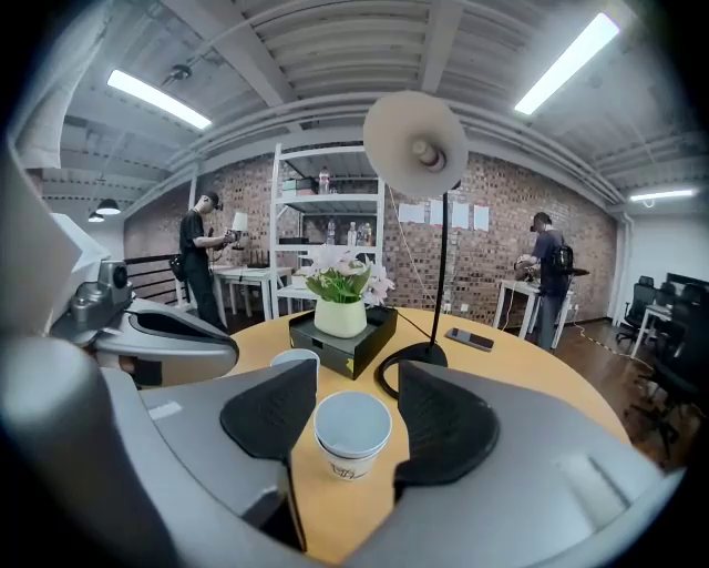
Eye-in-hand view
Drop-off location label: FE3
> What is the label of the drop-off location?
FE3
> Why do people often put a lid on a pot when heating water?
A lid keeps heat in, so the water boils faster.
> What distance is there between pixel 481,212 and the phone located at 471,340?
1.92 m
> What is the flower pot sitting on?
The flower pot is sitting on a dark box on the table.
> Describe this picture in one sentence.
A gripper reaches toward paper cups on a round wooden table with a lamp, flowers and a phone, while two people work at desks in front of a brick wall.
